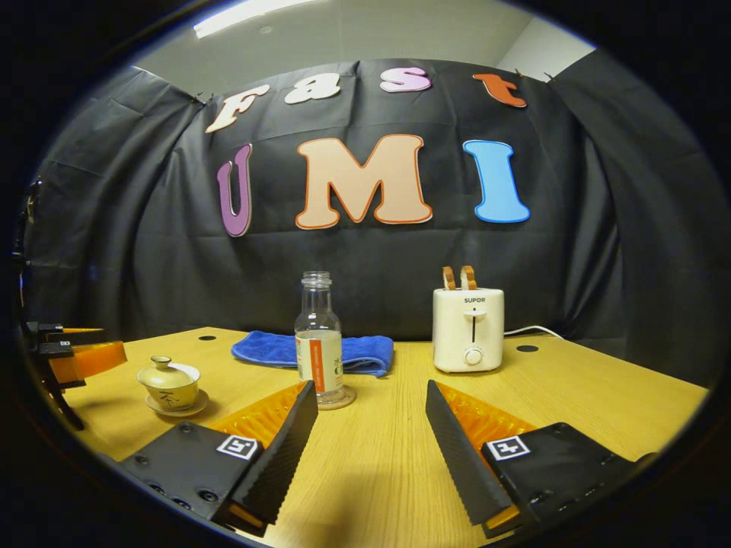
[request] Say whether the round coaster at 340,403 is located less than 40 cm from the camera that shot this. (Y/N)
[reply] Y
[request] How far is the white toaster at 467,329 from me, looking through this camera?
[reply] 35.1 cm
[request] Quick sanity check: the spot at pixel 568,257 more than 40 cm out from the camera? (Y/N)
[reply] Y
[request] For the spot at pixel 391,448 and the spot at pixel 504,237, whose distance to the camera is larger?
[reply] the spot at pixel 504,237
